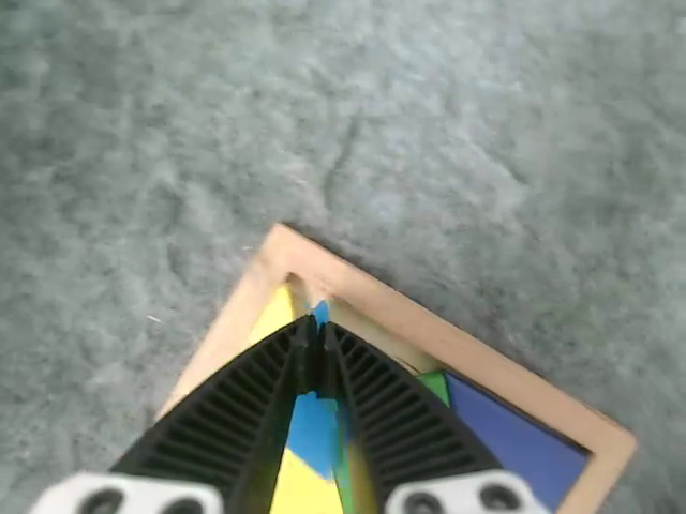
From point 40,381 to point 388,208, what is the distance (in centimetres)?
11.5

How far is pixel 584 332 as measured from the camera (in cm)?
14.7

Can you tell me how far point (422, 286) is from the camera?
0.145 m

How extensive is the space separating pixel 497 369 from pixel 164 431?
0.310ft

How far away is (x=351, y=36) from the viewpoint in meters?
0.139

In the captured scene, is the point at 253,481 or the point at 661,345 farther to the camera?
the point at 661,345

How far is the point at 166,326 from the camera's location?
14.4cm

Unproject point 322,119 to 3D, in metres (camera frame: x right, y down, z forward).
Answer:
(-0.005, -0.038, 0.141)

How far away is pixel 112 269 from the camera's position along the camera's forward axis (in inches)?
5.62

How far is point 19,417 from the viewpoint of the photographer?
0.146 metres

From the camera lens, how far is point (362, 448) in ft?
0.282

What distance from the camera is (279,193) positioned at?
142 mm

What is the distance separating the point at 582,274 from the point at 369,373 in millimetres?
80

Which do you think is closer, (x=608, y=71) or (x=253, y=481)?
(x=253, y=481)

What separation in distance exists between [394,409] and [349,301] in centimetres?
4.9

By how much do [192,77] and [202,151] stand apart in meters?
0.021

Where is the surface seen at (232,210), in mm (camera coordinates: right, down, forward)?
(-31, -12, 142)

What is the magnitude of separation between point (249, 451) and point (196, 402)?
0.051ft

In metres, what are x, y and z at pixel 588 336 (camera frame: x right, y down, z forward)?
(0.075, 0.026, 0.147)

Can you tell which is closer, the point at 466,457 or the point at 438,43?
the point at 466,457

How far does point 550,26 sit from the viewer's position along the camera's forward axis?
0.459ft
